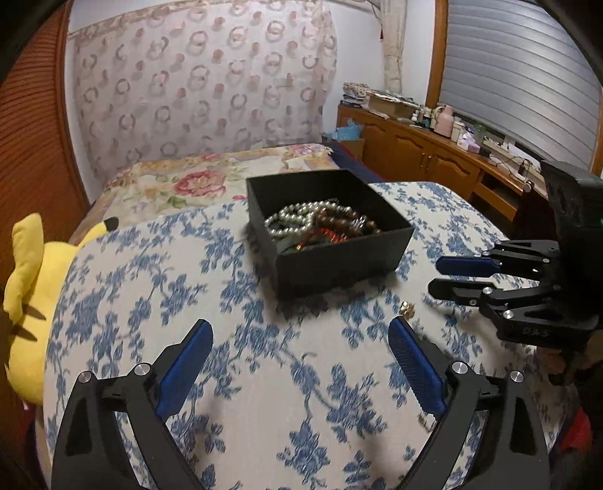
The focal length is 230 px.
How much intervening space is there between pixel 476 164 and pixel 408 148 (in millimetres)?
539

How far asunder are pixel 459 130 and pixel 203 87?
6.395 feet

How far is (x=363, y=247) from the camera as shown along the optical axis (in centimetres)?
18.0

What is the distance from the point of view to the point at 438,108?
121.1cm

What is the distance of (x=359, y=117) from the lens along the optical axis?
172.0 cm

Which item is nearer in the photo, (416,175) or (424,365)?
(424,365)

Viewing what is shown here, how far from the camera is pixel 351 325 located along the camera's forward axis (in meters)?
0.182

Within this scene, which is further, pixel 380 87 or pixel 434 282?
pixel 380 87

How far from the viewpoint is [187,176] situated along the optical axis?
3.342 feet

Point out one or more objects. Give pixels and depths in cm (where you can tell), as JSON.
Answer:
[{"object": "open black square cardboard box", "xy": [332, 225], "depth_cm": 21.9}, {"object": "yellow plush toy", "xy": [30, 301]}]

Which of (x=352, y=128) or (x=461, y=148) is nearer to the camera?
(x=461, y=148)

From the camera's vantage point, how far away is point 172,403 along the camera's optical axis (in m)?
0.061

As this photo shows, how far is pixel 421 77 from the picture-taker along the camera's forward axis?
4.425ft

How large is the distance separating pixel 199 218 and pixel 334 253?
0.629 feet

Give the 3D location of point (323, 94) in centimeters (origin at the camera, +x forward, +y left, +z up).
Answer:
(176.1, -20.9, 150.1)

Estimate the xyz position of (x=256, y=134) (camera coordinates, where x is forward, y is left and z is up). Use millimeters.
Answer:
(1847, 398, 1090)

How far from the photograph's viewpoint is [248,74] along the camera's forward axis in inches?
56.84

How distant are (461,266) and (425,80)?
2115 millimetres
